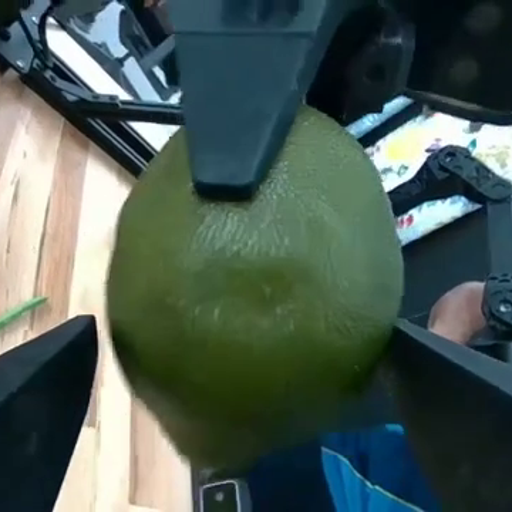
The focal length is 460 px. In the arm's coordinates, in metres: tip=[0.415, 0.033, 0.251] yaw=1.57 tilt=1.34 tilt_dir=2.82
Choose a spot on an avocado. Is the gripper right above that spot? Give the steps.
Avocado: pixel (253, 300)
Where the gripper would land: (248, 339)
Error right in the image ≈ -0.023 m
Error up in the image ≈ -0.013 m (measured parallel to the ground, though from here the point appears above the landing spot)
Image right, in the arm's axes = (cos(yaw), sin(yaw)) = (cos(1.57), sin(1.57)) = (0.001, 1.000)
Image up, in the arm's axes = (-sin(yaw), cos(yaw)) = (-1.000, 0.001)
Move = error right · image right + error up · image up = -0.023 · (0.001, 1.000) + (-0.013) · (-1.000, 0.001) = (0.013, -0.023) m
Target = tip + move = (0.415, 0.033) + (0.013, -0.023) = (0.428, 0.010) m
Distance to move = √(0.013² + (-0.023)²) = 0.026 m
Lined up (within 0.02 m)? 0.026 ≥ 0.02, so no
